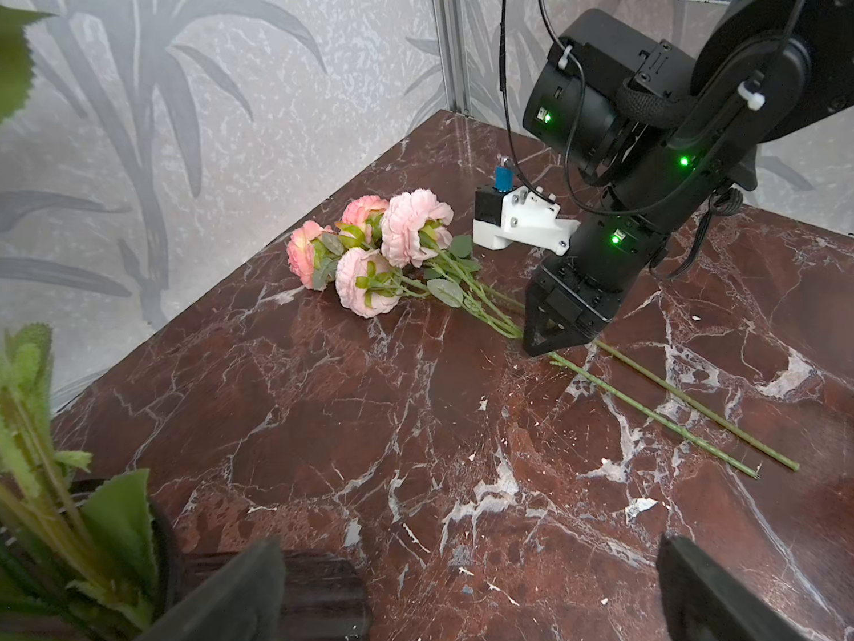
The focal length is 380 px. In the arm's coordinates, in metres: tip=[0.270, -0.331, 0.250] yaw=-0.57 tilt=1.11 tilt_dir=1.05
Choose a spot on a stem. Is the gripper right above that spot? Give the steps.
Stem: pixel (557, 360)
Where the gripper would land: (505, 615)
Error right in the image ≈ 0.065 m
Error up in the image ≈ 0.200 m
Image right, in the arm's axes = (cos(yaw), sin(yaw)) = (cos(-0.57), sin(-0.57)) = (0.842, -0.540)
Image up, in the arm's axes = (-sin(yaw), cos(yaw)) = (0.540, 0.842)
Move = error right * image right + error up * image up = 0.065 * (0.842, -0.540) + 0.200 * (0.540, 0.842) = (0.163, 0.133) m
Goal = tip + move = (0.270, -0.331) + (0.163, 0.133) = (0.433, -0.198) m
Length of the move = sqrt(0.163^2 + 0.133^2) = 0.210 m
Lined up (within 0.02 m)? 0.210 >= 0.02, so no
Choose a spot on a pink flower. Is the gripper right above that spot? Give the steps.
Pink flower: pixel (416, 208)
Where the gripper would land: (505, 615)
Error right in the image ≈ -0.065 m
Error up in the image ≈ 0.309 m
Image right, in the arm's axes = (cos(yaw), sin(yaw)) = (cos(-0.57), sin(-0.57)) = (0.842, -0.540)
Image up, in the arm's axes = (-sin(yaw), cos(yaw)) = (0.540, 0.842)
Move = error right * image right + error up * image up = -0.065 * (0.842, -0.540) + 0.309 * (0.540, 0.842) = (0.112, 0.295) m
Goal = tip + move = (0.270, -0.331) + (0.112, 0.295) = (0.382, -0.036) m
Length of the move = sqrt(0.112^2 + 0.295^2) = 0.316 m
Lined up (within 0.02 m)? 0.316 >= 0.02, so no
